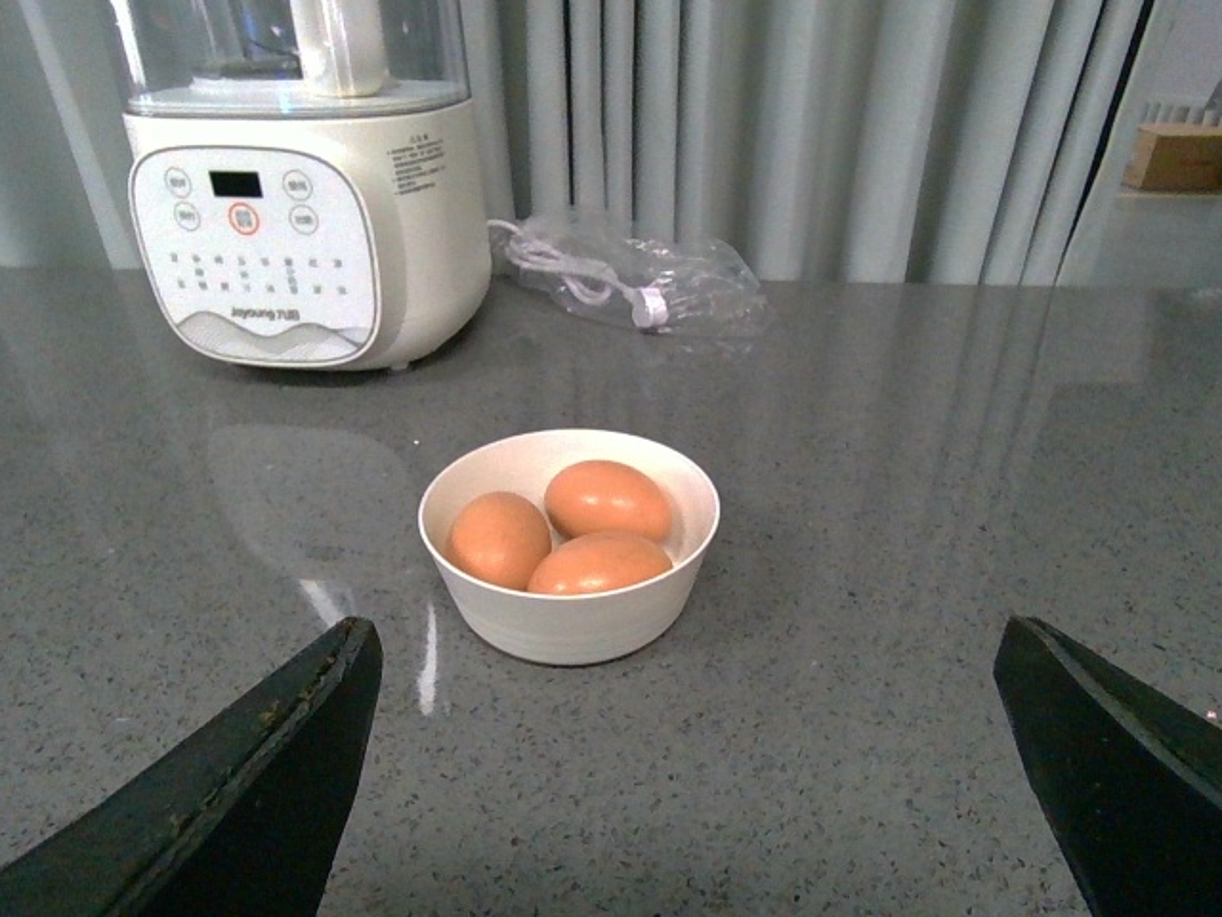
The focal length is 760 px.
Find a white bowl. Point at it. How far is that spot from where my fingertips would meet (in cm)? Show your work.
Where the fingertips would meet: pixel (672, 638), depth ≈ 10.0 cm
White bowl: pixel (541, 629), depth ≈ 26.7 cm
Forward = object depth - fingertip depth = 26.7 - 10.0 = 16.7 cm
Right of the fingertips ≈ -3.3 cm
Down from the fingertips ≈ 3.4 cm
Total distance = √(forward² + right² + down²) = √(16.7² + (-3.3)² + 3.4²) = 17.4 cm
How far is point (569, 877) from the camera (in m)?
0.219
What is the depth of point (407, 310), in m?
0.482
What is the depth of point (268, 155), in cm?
41.8
